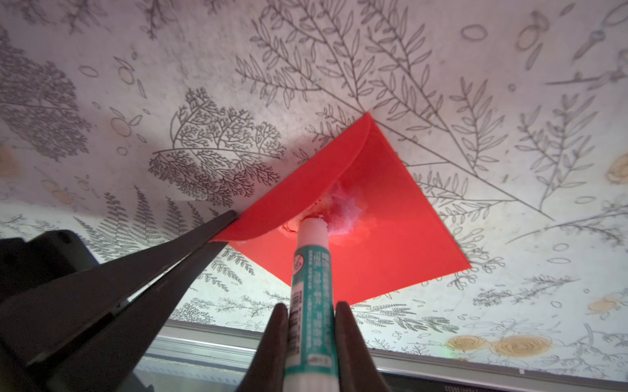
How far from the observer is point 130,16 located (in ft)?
0.24

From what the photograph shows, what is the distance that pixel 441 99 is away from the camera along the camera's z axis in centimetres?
7.7

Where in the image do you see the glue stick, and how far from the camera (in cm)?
(309,271), 8.4 cm

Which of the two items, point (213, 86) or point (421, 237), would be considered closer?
point (213, 86)

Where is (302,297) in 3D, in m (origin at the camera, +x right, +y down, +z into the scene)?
(-0.002, 0.034, 0.076)

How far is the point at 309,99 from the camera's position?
0.269ft

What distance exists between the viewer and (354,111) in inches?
3.25

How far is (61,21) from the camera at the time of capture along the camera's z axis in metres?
0.07

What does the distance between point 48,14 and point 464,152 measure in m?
0.15

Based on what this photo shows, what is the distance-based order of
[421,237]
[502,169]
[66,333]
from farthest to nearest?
[421,237] → [502,169] → [66,333]

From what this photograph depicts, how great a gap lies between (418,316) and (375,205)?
107 mm

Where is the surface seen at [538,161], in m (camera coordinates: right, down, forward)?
(0.090, -0.011, 0.086)

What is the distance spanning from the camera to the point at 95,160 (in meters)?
0.11

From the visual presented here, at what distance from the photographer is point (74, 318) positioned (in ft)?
0.23

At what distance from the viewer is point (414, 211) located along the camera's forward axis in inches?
4.10

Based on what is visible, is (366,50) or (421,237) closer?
(366,50)

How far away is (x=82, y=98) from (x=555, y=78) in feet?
0.57

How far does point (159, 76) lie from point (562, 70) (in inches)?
5.36
